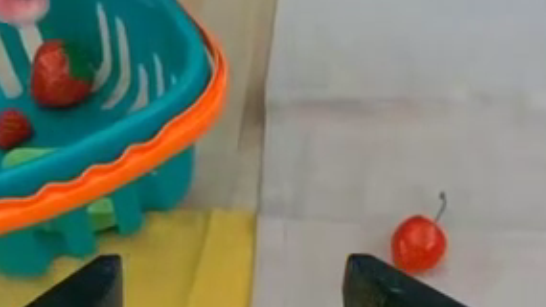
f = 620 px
To give the strawberry at column 64, row 75 more sideways clearance from the red cherry at column 420, row 244, which way should the strawberry at column 64, row 75 be slid in the image, left or right?
A. right
B. left
Answer: B
If each object's y is its pixel distance from the top edge of the image, which is nearer zero, the strawberry at column 64, row 75 or the red cherry at column 420, row 244?
A. the strawberry
B. the red cherry
Answer: A
Explaining to a person looking back at the camera: is the red cherry at column 420, row 244 on their right or left relative to the strawberry at column 64, row 75?
A. right
B. left
Answer: B
